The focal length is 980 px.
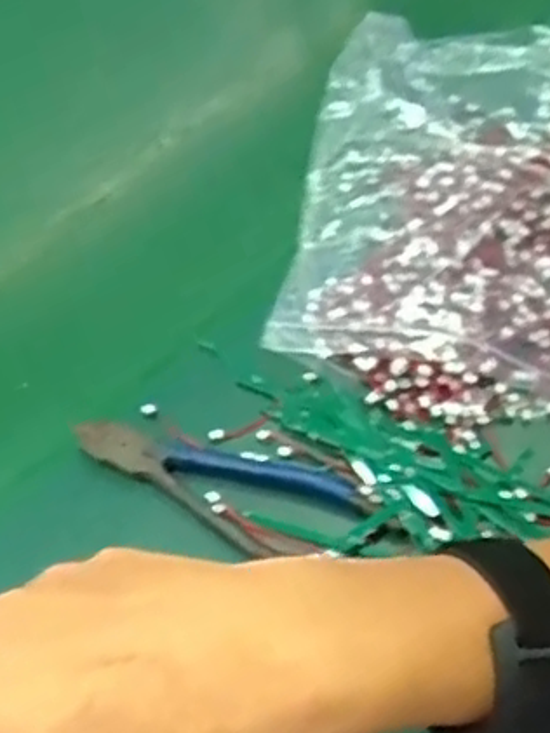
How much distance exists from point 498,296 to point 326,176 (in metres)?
0.120

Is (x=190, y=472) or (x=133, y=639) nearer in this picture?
(x=133, y=639)

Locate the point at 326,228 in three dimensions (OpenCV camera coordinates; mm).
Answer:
(26, -68, 493)

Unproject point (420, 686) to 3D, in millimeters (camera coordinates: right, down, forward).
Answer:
(37, 81, 241)

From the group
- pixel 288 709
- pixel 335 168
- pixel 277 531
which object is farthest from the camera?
pixel 335 168

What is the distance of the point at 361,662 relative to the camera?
0.787 feet

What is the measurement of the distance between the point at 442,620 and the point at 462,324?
0.201 meters

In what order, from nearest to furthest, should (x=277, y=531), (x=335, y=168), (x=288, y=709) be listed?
(x=288, y=709) → (x=277, y=531) → (x=335, y=168)

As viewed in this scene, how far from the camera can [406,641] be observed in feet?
0.809

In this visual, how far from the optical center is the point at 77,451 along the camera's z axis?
1.429 ft

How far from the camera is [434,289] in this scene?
0.444 m

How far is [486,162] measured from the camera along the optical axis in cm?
49.5

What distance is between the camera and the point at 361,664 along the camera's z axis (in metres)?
0.240

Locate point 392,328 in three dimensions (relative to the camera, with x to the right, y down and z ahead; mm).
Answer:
(52, -17, 436)

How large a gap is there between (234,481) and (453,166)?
0.201 metres

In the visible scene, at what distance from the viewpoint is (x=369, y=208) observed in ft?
1.627

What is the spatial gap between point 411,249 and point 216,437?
0.129 metres

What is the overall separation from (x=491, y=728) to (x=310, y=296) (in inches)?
9.70

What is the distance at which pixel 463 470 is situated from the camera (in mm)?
415

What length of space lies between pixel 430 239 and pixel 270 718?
0.925 feet

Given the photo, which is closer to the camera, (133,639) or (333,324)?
(133,639)

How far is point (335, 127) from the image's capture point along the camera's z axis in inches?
20.92

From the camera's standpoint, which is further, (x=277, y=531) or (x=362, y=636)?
(x=277, y=531)
